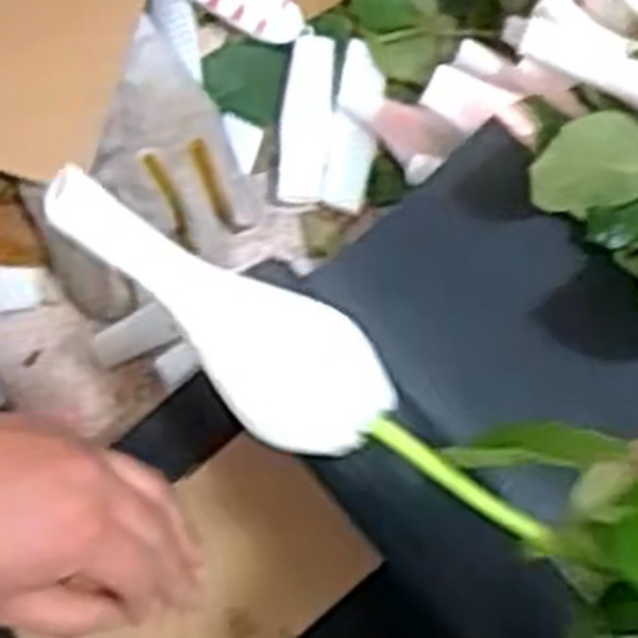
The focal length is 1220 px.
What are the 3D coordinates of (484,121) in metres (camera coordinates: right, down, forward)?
(0.073, -0.088, 0.542)

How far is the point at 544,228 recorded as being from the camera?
1.751 ft

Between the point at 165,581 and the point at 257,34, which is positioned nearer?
the point at 165,581

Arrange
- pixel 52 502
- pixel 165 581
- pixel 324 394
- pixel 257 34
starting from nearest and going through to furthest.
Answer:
pixel 324 394
pixel 52 502
pixel 165 581
pixel 257 34

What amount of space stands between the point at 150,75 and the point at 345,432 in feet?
1.245

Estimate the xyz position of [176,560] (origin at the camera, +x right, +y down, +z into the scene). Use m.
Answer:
(-0.059, 0.099, 0.506)

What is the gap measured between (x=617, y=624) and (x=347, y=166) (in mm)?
348

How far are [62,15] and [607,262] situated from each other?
0.293m

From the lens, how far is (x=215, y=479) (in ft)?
1.725

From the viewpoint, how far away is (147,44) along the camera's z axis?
0.609 m

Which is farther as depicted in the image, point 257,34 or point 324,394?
point 257,34

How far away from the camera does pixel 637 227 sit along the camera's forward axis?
515 millimetres

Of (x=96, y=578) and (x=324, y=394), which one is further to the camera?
(x=96, y=578)

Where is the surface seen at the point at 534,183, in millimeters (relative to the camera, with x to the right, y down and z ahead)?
(86, -54, 492)

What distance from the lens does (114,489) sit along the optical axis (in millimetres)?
467

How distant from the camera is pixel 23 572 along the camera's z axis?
43.8cm

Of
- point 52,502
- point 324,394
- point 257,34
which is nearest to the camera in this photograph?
point 324,394

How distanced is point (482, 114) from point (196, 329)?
1.037ft

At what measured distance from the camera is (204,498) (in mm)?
524

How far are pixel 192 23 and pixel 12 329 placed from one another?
0.594 ft

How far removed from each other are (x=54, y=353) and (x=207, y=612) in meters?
0.153

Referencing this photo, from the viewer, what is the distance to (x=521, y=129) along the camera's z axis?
0.535 meters

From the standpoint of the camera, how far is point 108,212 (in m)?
0.254
